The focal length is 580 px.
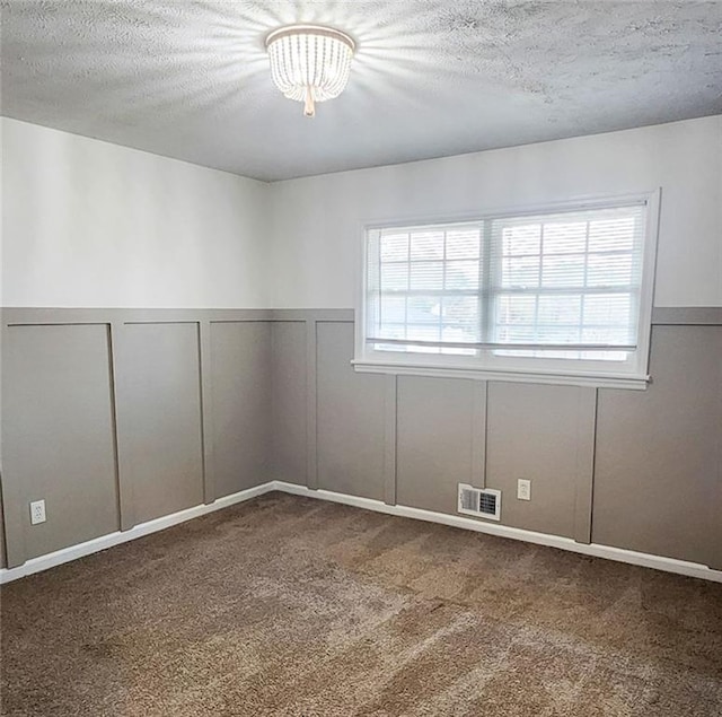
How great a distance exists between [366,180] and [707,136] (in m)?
2.01

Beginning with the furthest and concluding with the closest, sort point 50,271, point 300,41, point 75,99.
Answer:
point 50,271 → point 75,99 → point 300,41

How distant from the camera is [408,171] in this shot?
3777mm

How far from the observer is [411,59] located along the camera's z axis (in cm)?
214

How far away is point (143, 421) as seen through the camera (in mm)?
3572

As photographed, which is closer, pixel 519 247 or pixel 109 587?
pixel 109 587

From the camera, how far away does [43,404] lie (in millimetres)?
3057

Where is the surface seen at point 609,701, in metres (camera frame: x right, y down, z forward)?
(0.90, 1.23, 2.07)

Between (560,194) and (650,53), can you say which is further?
(560,194)

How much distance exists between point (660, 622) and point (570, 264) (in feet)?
6.10

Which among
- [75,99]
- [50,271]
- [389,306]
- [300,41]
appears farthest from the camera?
[389,306]

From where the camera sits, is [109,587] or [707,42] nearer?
[707,42]

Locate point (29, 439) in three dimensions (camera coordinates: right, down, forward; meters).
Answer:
(-1.73, 0.42, 3.01)

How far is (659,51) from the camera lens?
207cm

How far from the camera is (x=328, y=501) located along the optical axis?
14.0 feet

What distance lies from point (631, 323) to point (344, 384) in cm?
193

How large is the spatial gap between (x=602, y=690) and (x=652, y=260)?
2.05m

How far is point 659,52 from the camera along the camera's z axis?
208cm

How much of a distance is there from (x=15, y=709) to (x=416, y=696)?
142 centimetres

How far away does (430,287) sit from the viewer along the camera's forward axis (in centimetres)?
378

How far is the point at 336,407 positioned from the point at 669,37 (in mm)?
2941

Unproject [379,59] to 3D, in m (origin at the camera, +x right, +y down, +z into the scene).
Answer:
(0.07, -1.11, 2.14)

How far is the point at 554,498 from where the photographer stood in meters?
3.40
